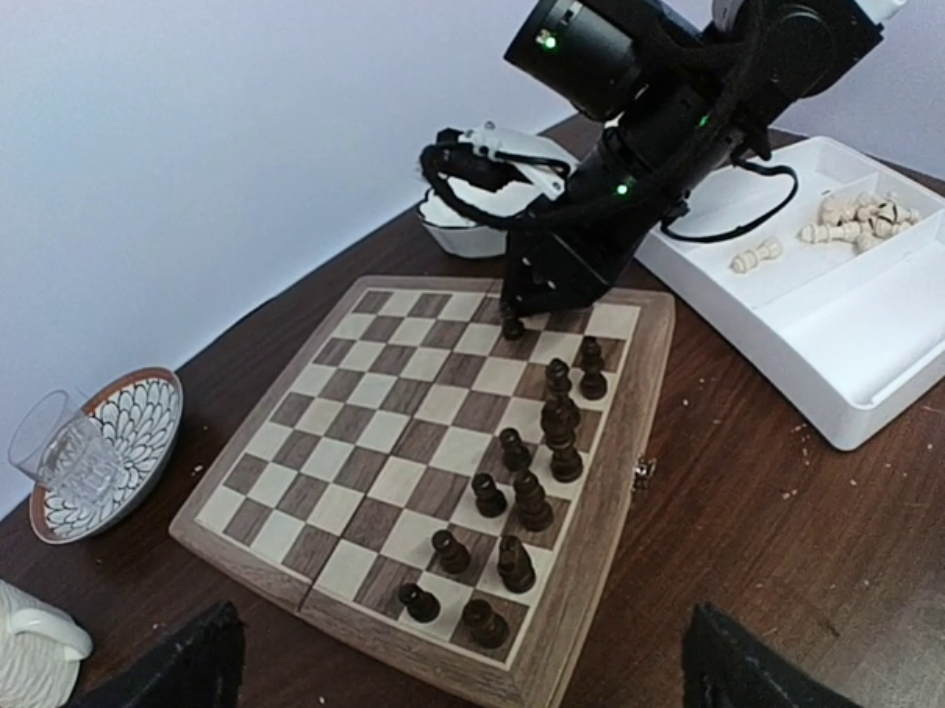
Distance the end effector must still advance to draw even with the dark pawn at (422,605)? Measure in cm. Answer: about 10.2 cm
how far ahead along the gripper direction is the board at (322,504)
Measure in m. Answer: about 0.184 m
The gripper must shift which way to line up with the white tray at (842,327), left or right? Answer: right
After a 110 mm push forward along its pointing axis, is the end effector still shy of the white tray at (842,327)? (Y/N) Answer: Y
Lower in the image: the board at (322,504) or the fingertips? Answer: the fingertips
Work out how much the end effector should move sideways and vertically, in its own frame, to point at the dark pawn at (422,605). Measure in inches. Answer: left by 0.8 in, then down by 4.4 in
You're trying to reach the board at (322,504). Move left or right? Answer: left
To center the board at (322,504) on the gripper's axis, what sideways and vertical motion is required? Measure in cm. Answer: left by 8.7 cm, then down by 11.7 cm
